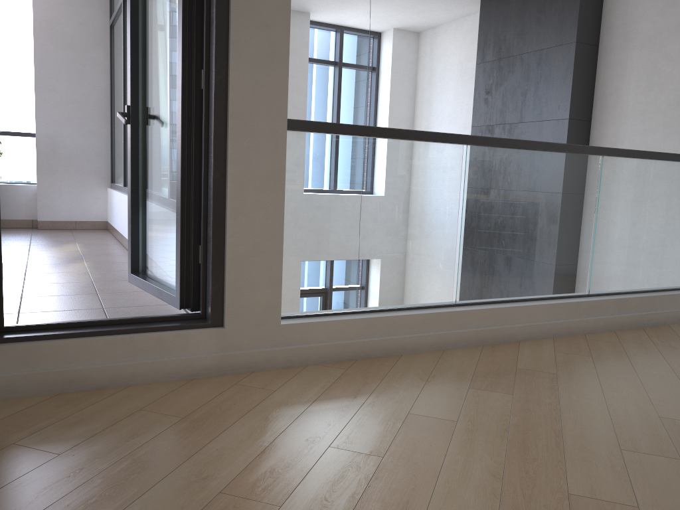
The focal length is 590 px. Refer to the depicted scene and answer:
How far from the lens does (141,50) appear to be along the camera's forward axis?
300cm

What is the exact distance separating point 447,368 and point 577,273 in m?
1.29

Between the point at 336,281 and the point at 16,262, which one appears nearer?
the point at 336,281

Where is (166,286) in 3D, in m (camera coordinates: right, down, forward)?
(-0.84, 0.15, 2.84)

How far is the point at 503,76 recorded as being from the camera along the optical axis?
664 cm

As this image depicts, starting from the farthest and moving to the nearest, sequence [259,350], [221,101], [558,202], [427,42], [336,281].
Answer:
[427,42] → [558,202] → [336,281] → [259,350] → [221,101]

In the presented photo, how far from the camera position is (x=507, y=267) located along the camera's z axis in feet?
10.8

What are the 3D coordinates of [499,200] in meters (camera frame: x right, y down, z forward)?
(0.86, -0.30, 3.19)

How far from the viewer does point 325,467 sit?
1751mm

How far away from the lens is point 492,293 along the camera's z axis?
10.7 feet

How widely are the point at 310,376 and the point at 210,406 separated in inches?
20.2

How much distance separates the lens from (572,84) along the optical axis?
19.0 ft

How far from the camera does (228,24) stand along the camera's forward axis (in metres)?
2.36

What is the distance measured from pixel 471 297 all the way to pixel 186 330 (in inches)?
60.8

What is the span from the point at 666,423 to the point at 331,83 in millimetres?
7291

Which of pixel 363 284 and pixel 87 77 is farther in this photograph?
pixel 87 77

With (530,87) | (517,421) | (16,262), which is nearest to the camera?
(517,421)

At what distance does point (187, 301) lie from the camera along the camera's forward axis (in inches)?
103

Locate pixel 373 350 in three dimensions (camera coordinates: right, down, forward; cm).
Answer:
(16, 46, 283)

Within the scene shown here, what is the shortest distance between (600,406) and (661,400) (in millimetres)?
318

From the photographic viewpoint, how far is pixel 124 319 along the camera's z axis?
241cm

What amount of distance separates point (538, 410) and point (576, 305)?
1346 millimetres

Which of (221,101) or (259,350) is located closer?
(221,101)
